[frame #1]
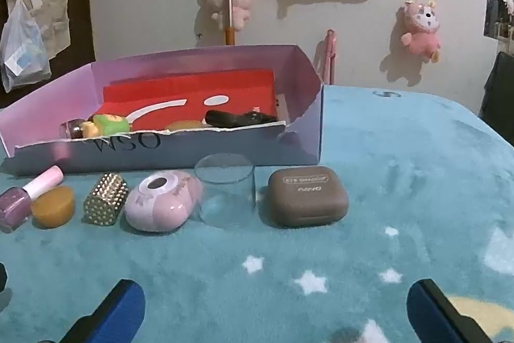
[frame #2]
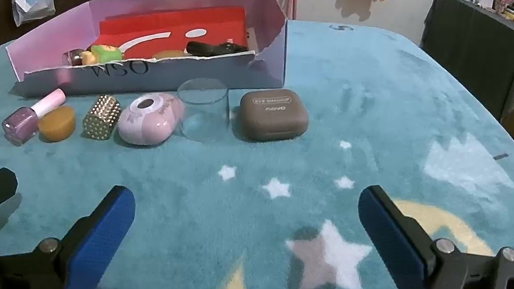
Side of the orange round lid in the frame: left.
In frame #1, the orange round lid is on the left.
